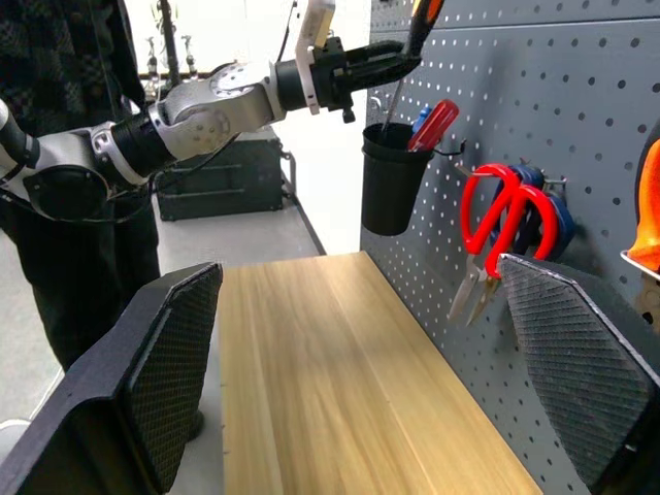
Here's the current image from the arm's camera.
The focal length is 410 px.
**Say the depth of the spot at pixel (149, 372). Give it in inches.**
Looking through the camera, the spot at pixel (149, 372) is about 2.5 inches away.

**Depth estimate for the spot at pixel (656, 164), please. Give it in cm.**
The estimated depth of the spot at pixel (656, 164) from the camera is 20.2 centimeters.

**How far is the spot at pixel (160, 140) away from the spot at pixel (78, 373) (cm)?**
Taking depth into account, the spot at pixel (160, 140) and the spot at pixel (78, 373) are 35.5 centimeters apart.

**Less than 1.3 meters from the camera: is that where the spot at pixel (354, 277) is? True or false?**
True

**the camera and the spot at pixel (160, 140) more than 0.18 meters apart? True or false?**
True

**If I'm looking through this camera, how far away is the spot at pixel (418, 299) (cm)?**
The camera sees the spot at pixel (418, 299) at a depth of 59.4 centimeters.

